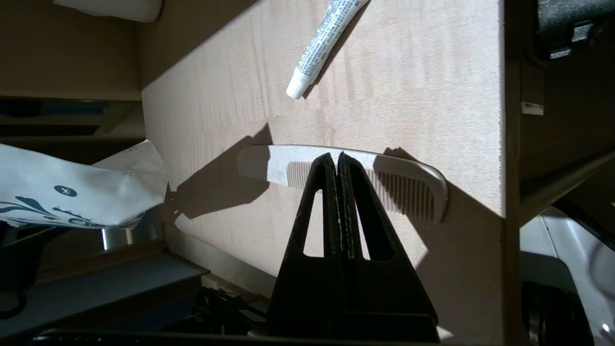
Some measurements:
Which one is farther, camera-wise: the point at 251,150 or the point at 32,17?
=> My answer is the point at 32,17.
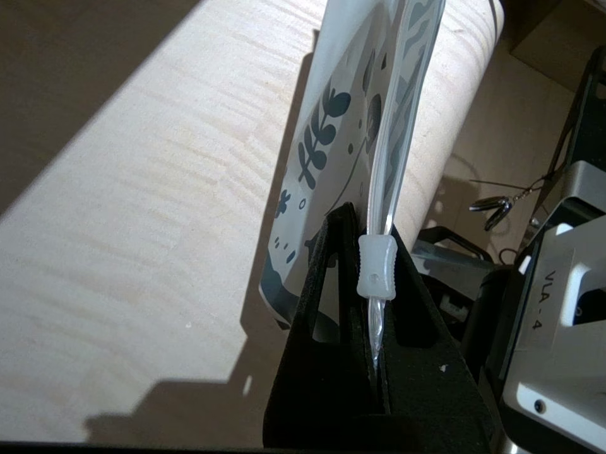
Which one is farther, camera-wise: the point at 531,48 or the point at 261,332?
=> My answer is the point at 531,48.
